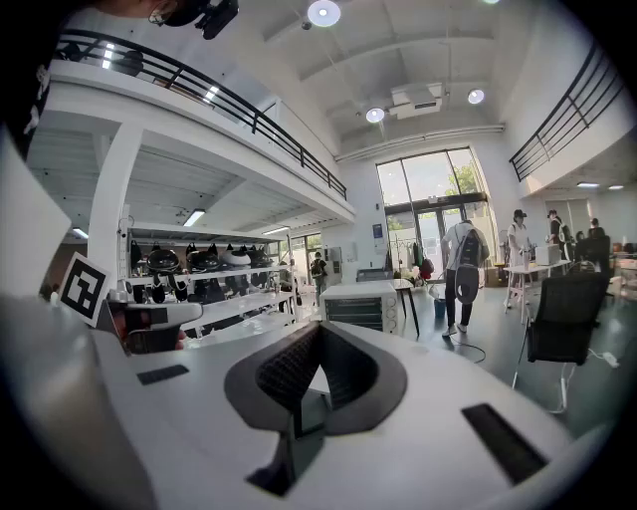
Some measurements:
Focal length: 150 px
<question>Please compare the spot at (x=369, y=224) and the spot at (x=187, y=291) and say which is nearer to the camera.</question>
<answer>spot at (x=187, y=291)</answer>
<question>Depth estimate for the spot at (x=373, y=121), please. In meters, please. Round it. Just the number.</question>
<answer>3.2</answer>
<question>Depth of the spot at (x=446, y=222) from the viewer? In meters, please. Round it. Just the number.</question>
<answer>3.5</answer>
